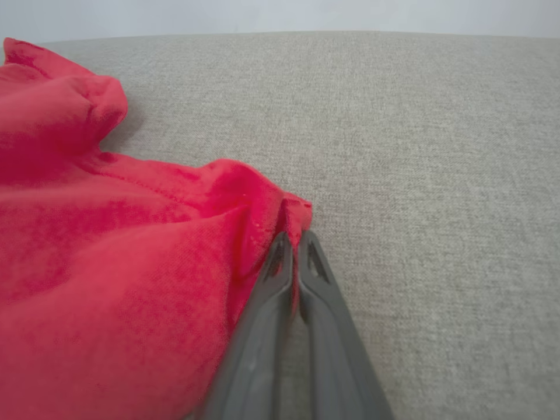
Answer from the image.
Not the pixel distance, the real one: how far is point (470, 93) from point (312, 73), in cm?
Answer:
The distance from point (470, 93) to point (312, 73) is 9.3 centimeters.
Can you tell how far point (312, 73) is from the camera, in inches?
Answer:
In this image, the depth of point (312, 73) is roughly 7.3 inches.
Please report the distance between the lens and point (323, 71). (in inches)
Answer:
Along the camera's viewing axis, point (323, 71) is 7.3 inches out.
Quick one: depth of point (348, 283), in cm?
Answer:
The estimated depth of point (348, 283) from the camera is 9.3 centimeters.
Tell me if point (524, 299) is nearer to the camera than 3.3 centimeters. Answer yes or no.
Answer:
no
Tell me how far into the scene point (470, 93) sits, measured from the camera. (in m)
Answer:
Along the camera's viewing axis, point (470, 93) is 0.152 meters out.
